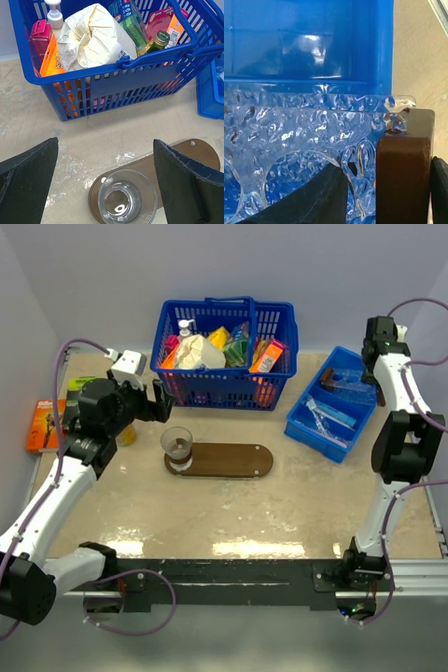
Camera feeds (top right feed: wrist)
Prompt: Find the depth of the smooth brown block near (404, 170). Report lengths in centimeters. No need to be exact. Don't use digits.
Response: Eleven centimetres.

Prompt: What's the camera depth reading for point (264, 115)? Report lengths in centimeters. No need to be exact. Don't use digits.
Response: Fourteen centimetres.

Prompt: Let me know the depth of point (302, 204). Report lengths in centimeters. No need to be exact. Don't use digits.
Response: Nine centimetres.

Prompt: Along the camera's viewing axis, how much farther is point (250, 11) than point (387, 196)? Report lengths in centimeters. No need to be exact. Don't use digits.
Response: Fourteen centimetres.

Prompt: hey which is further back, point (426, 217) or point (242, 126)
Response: Point (242, 126).

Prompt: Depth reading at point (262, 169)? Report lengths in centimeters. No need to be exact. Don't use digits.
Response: Fourteen centimetres.

